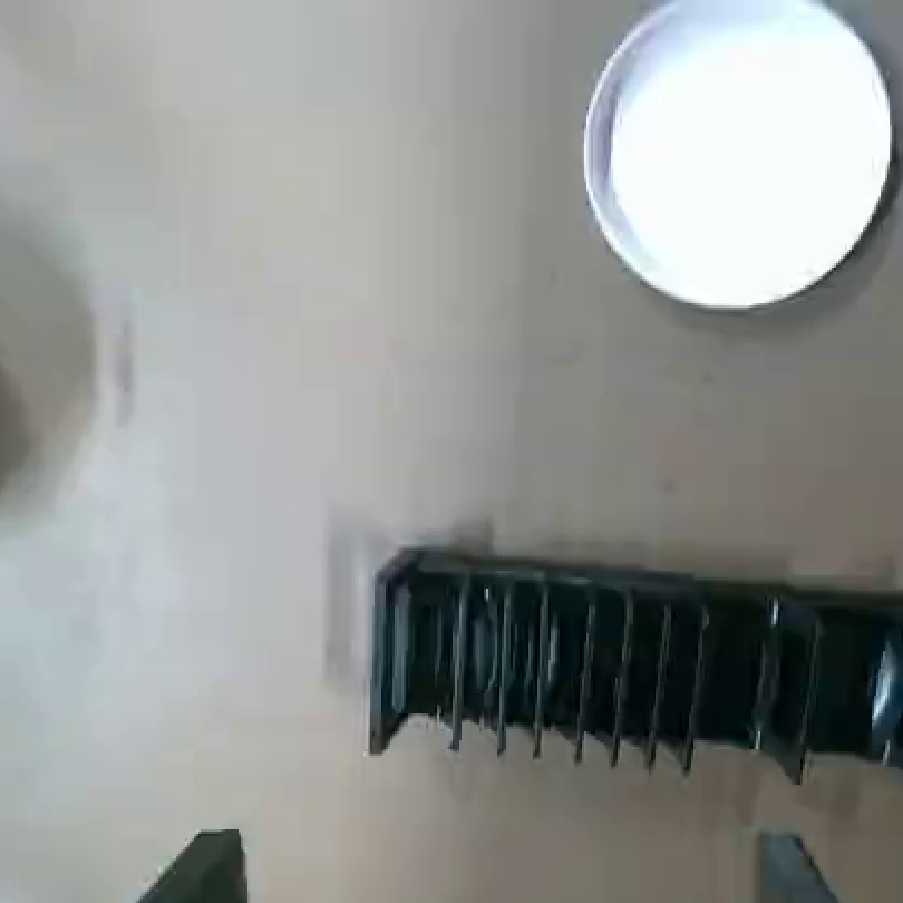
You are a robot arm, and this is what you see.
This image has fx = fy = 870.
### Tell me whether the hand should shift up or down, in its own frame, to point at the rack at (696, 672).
down

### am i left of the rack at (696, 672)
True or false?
true

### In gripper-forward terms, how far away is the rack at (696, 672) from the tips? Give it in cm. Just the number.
39.6

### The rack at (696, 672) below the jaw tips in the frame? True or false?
false

